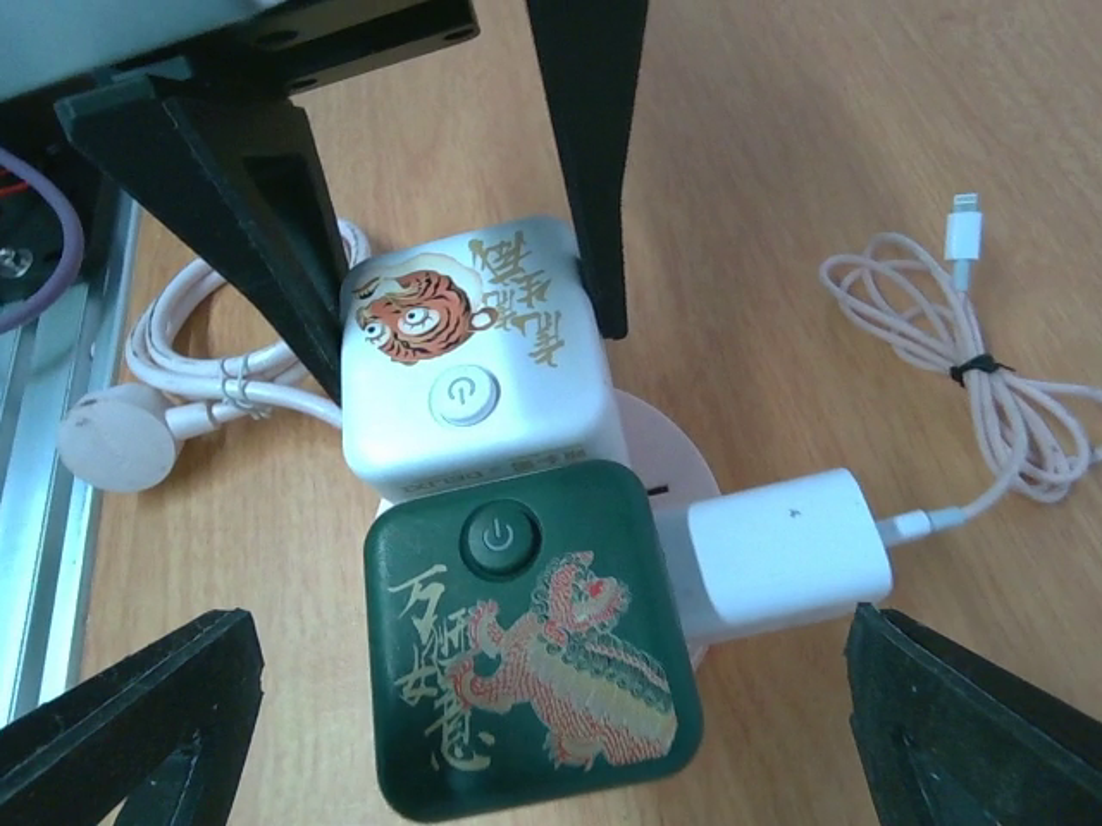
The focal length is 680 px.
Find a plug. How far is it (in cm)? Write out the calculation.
Location: (789, 551)
Endpoints: (760, 488), (792, 625)
Span in pixels = √((792 − 760)² + (625 − 488)²) = 141 px
Physical span ≈ 2.7 cm
Distance from the camera = focal length × physical span / span in pixels = 680 × 2.7 / 141 = 13.0 cm
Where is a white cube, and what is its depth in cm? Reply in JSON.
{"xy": [474, 370], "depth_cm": 13.7}
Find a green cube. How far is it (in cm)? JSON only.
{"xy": [526, 663], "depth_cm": 11.4}
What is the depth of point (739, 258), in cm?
24.9
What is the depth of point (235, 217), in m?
0.127
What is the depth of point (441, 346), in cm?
14.2
